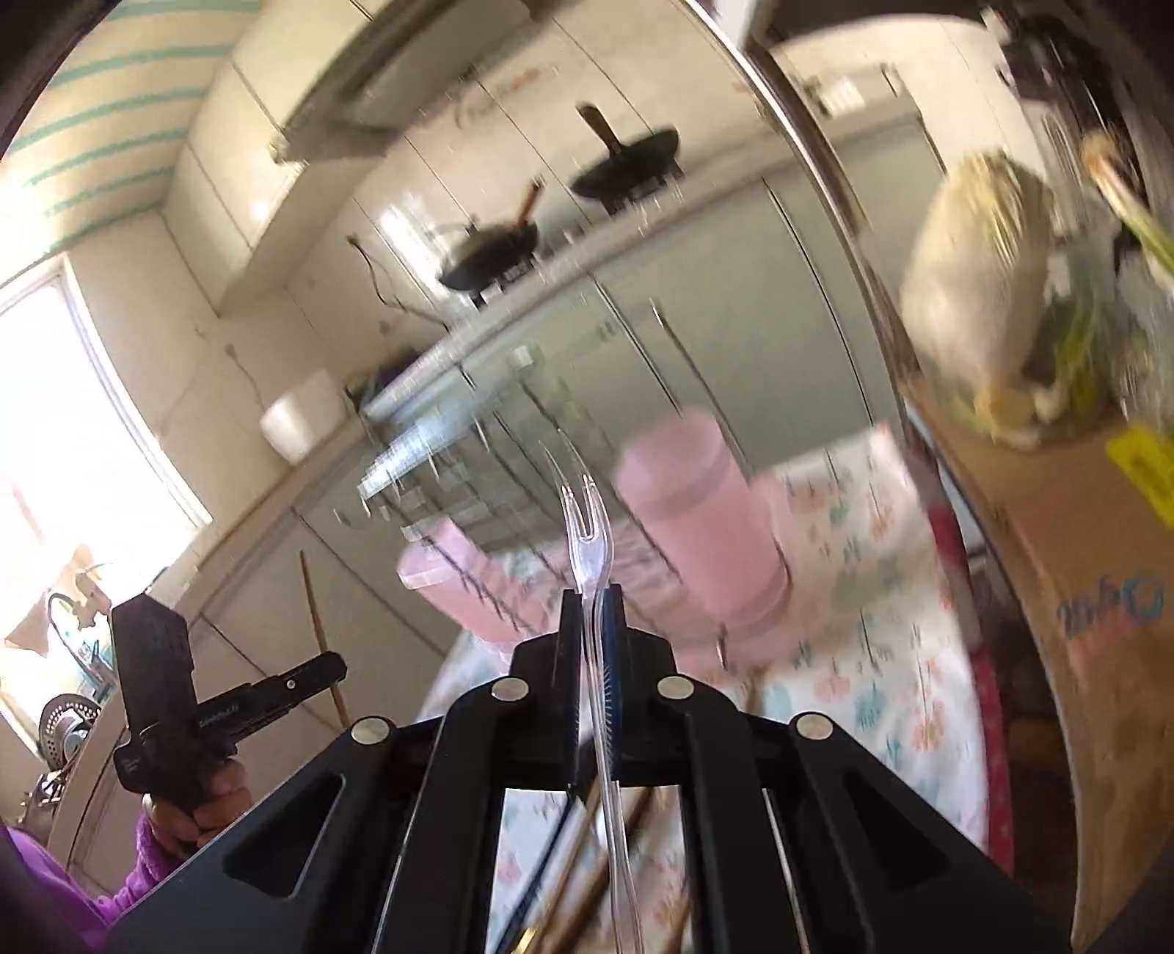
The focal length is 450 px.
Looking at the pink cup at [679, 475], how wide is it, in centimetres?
5.8
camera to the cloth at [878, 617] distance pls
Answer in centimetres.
23.8
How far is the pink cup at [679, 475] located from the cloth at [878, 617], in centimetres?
17.3
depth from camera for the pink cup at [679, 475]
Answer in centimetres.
20.6
